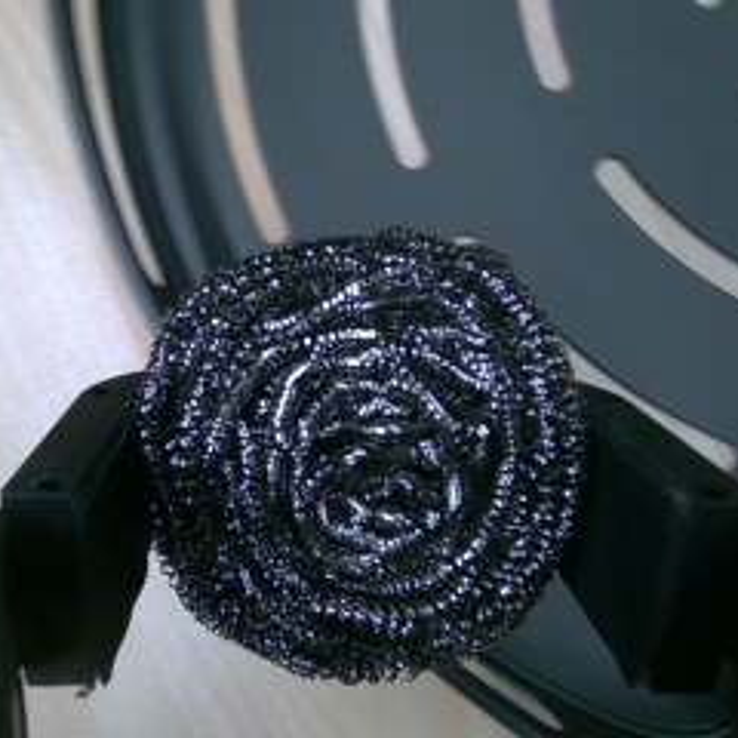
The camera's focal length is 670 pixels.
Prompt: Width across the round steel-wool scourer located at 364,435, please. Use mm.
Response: 45 millimeters

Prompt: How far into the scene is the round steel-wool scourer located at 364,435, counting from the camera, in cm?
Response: 7 centimeters

